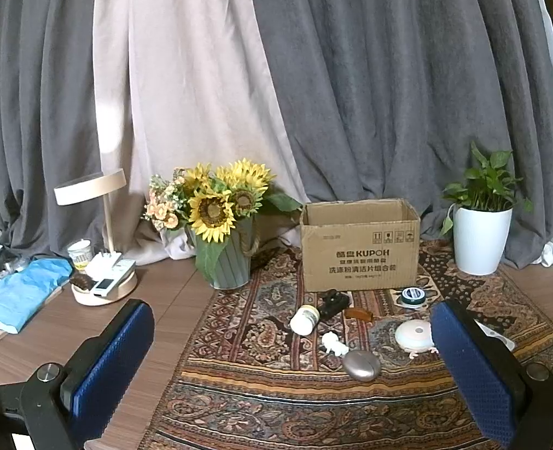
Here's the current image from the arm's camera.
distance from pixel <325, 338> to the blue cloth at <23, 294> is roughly 74.6 centimetres
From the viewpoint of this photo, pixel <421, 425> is 34.0 centimetres away.
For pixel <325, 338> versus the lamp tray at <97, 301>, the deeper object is the lamp tray at <97, 301>.
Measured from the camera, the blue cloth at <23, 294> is 67.4 centimetres away.
